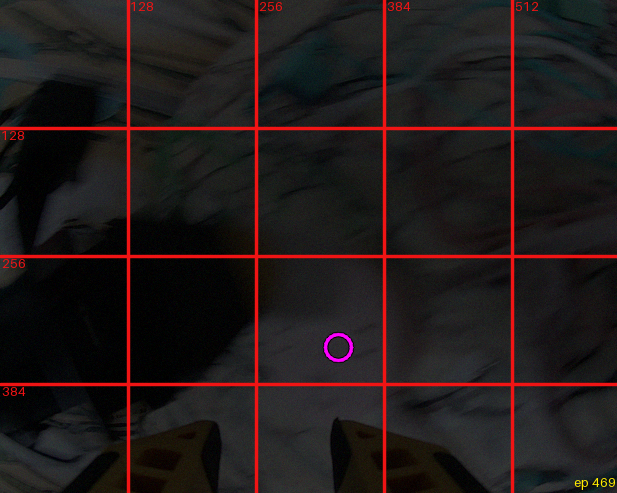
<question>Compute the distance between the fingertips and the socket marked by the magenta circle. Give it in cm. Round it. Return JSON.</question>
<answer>{"result_cm": 12}</answer>
